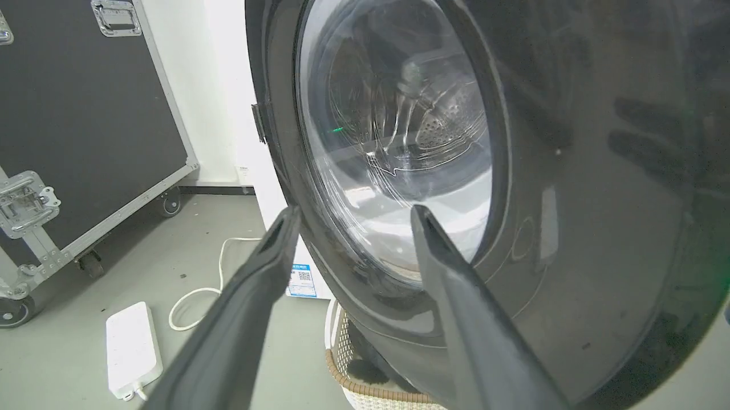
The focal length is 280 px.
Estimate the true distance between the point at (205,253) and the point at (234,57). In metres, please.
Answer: 0.712 metres
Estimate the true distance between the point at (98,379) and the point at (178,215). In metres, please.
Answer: 0.685 metres
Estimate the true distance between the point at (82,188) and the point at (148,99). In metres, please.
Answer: 0.375 metres
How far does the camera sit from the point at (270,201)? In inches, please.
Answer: 21.5 inches
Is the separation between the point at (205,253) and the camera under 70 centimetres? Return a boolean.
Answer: False
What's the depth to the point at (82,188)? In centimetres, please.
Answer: 75.8 centimetres
